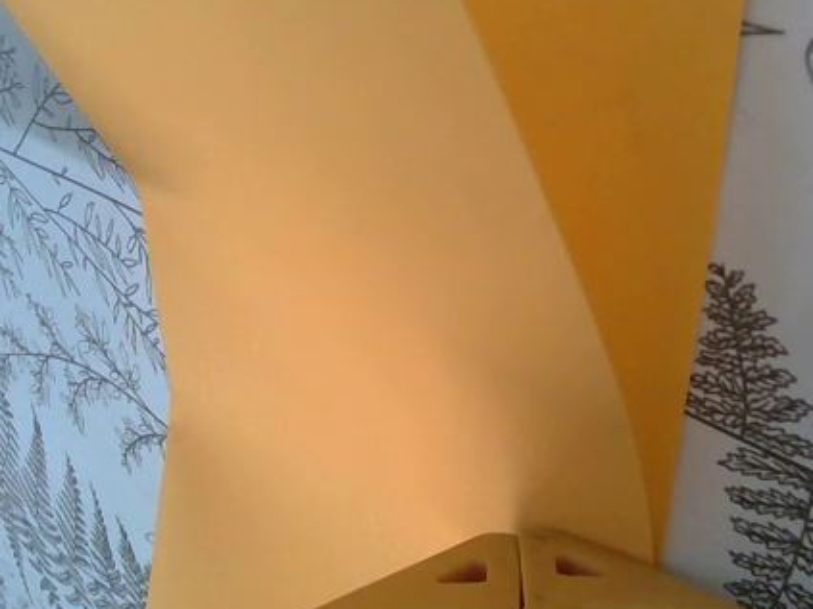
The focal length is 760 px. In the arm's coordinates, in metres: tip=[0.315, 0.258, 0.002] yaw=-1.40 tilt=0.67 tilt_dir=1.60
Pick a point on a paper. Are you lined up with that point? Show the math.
Paper: pixel (394, 377)
Spot straight below the gripper: (528, 569)
Offset right in the image ≈ -0.020 m
Offset up in the image ≈ 0.021 m
Image right, in the arm's axes = (cos(yaw), sin(yaw)) = (cos(-1.40), sin(-1.40)) = (0.170, -0.985)
Image up, in the arm's axes = (-sin(yaw), cos(yaw)) = (0.985, 0.170)
Move = offset right × image right + offset up × image up = -0.020 × (0.170, -0.985) + 0.021 × (0.985, 0.170) = (0.017, 0.023) m
Target = tip + move = (0.315, 0.258) + (0.017, 0.023) = (0.332, 0.281) m
Distance to move = √(0.017² + 0.023²) = 0.029 m
Lined up (within 0.02 m)? 0.029 ≥ 0.02, so no
